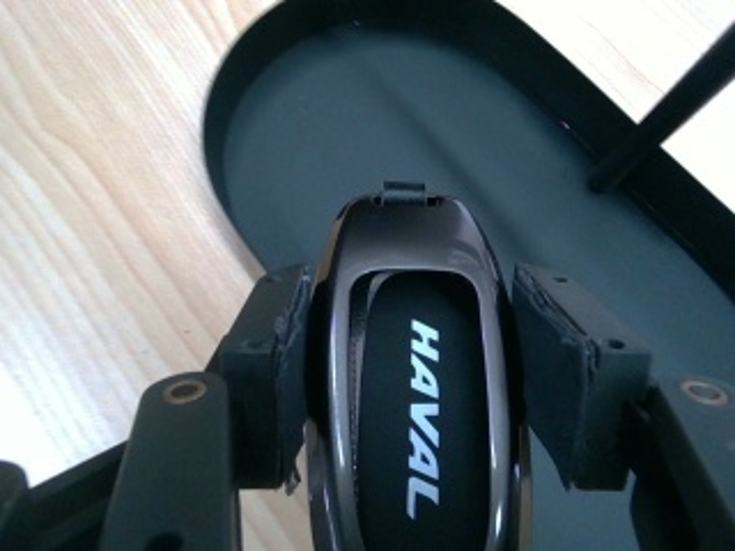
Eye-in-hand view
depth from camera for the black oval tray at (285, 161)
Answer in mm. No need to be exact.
Looking through the camera, the black oval tray at (285, 161) is about 230 millimeters away.
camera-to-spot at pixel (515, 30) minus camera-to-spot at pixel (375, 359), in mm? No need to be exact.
Relative to the spot at pixel (375, 359), the spot at pixel (515, 30) is further back by 143 millimeters.
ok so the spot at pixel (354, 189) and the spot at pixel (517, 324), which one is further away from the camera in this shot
Measured from the camera, the farther of the spot at pixel (354, 189) and the spot at pixel (517, 324) is the spot at pixel (354, 189).
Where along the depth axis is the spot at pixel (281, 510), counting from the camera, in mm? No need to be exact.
In this image, the depth of the spot at pixel (281, 510) is roughly 192 millimeters.
